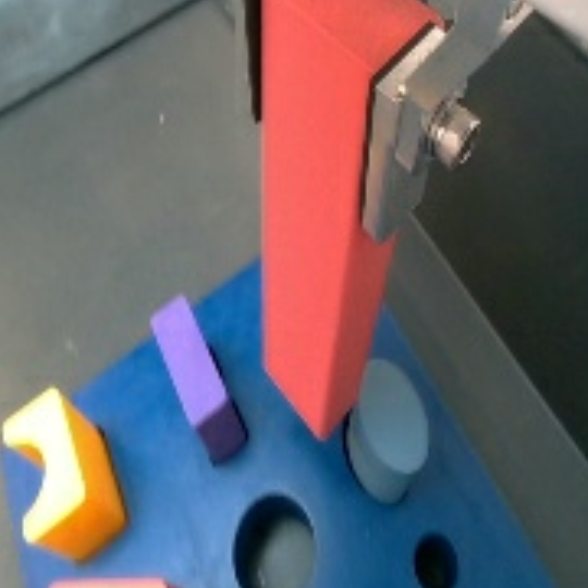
sensor-to-point at (x=243, y=387) distance (inches): 12.1
the point at (x=27, y=220) distance from lens (inches): 17.0
depth order the point at (x=449, y=560) vs the point at (x=164, y=138) - farther: point at (x=164, y=138)
camera proximity the point at (x=27, y=76) vs the point at (x=174, y=351): point at (x=174, y=351)
depth to the point at (x=240, y=556) (inches): 11.7
